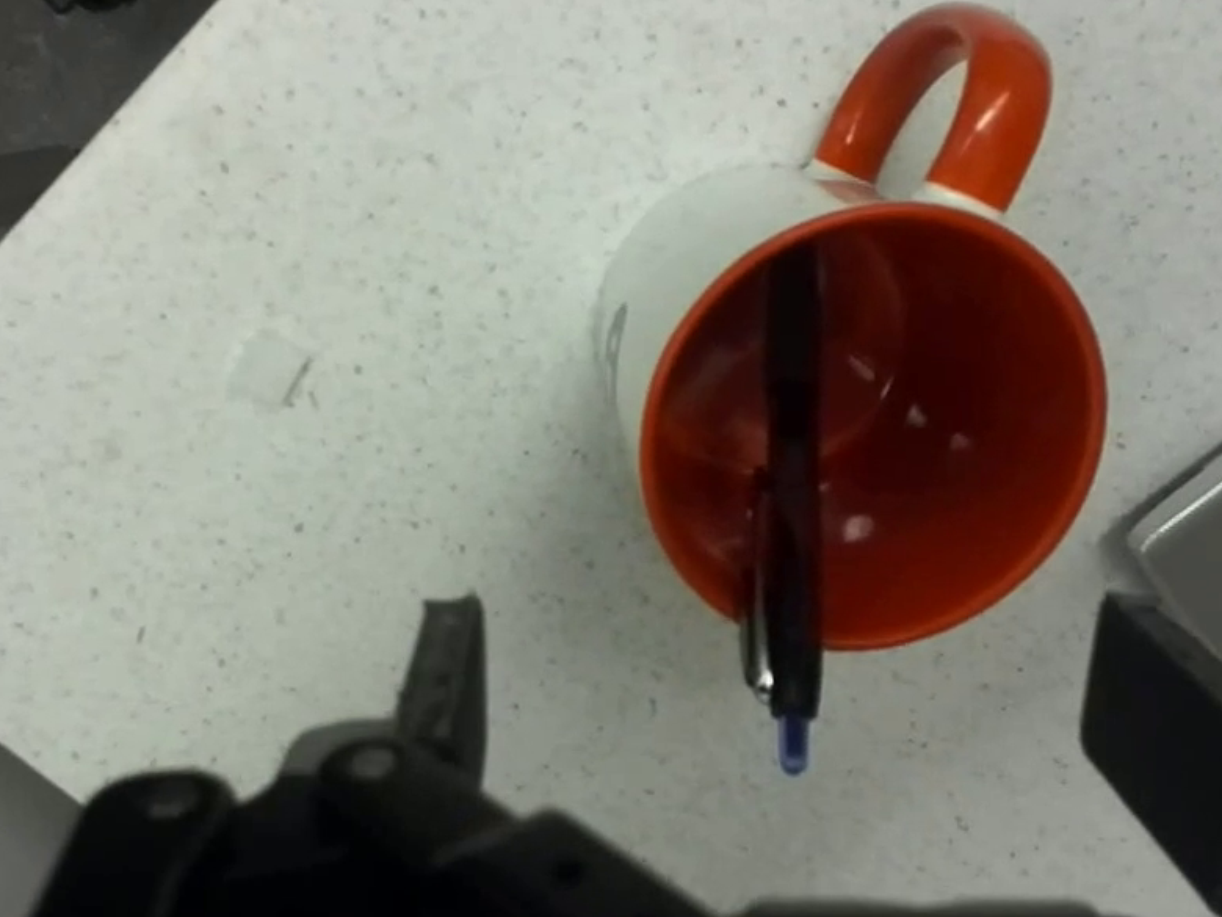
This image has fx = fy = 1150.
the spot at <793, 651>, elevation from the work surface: 10.6 centimeters.
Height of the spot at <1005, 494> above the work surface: 7.9 centimeters.
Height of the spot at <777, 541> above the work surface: 8.9 centimeters.
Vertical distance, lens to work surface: 28.9 centimeters.
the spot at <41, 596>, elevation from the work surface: 0.0 centimeters.
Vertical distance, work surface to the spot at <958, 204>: 8.8 centimeters.
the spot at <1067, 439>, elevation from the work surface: 9.0 centimeters.
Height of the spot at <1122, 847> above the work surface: 0.0 centimeters.
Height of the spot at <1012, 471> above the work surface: 7.7 centimeters.
